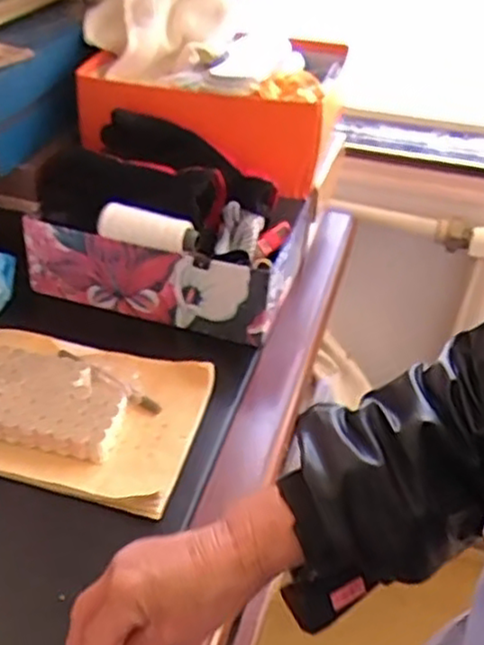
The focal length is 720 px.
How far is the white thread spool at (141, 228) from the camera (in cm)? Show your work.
Endpoints: (98, 217), (196, 241)
True size ≈ 11.1 cm
Size in pixels = sqrt((196 - 98)^2 + (241 - 217)^2) = 101 px
Depth = focal length * true size / size in pixels = 720 * 11.1 / 101 = 79.1 cm
